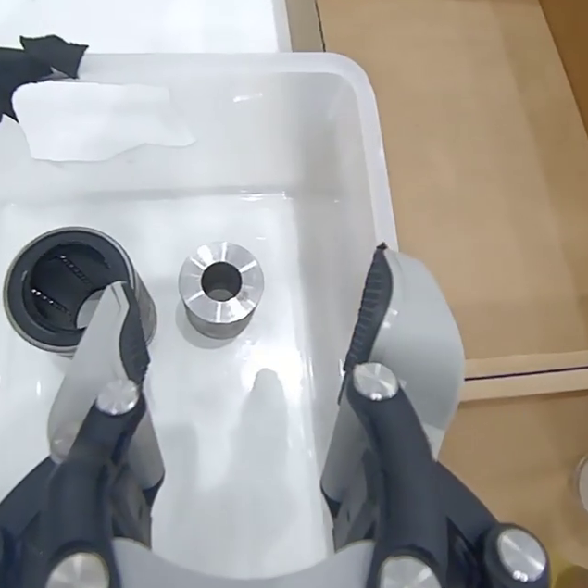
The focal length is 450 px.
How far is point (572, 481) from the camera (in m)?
0.238
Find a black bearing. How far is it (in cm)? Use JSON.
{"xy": [66, 285], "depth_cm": 20.3}
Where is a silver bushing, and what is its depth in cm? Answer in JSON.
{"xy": [220, 290], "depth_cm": 21.4}
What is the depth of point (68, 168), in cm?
23.2
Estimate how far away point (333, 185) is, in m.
0.210
